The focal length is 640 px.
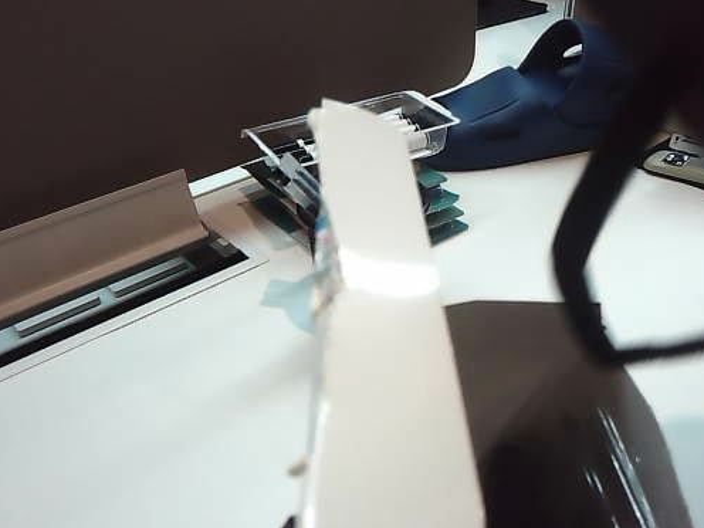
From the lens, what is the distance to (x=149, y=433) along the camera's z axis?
410 mm

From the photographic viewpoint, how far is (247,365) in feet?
1.49

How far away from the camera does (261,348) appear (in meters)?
0.47

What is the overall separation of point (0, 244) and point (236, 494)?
311mm

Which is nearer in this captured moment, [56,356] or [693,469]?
[693,469]

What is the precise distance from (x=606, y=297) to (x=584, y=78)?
26.7 centimetres

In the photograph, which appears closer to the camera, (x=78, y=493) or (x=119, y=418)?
(x=78, y=493)

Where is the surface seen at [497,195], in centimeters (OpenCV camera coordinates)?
(14.2, -6.7, 62.8)

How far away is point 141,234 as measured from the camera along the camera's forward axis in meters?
0.60

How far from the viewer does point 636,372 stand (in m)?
0.42

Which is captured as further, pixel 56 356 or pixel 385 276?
pixel 56 356

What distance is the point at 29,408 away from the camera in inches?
17.24

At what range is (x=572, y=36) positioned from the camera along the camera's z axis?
682 mm

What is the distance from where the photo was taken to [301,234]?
0.60 metres

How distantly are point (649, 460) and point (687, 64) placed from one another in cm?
29.1

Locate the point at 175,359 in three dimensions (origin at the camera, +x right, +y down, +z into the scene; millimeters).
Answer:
(-127, 69, 466)

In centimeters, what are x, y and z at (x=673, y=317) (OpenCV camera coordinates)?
(23.2, 3.8, 45.9)

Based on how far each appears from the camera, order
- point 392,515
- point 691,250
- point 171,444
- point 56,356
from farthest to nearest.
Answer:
point 691,250, point 56,356, point 171,444, point 392,515

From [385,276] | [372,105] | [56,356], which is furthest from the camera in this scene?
[372,105]

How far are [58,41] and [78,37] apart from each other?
1.6 cm

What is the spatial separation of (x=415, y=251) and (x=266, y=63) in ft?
1.90

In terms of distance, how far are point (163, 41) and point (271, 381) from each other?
0.32 metres

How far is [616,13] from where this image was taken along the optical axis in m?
0.13
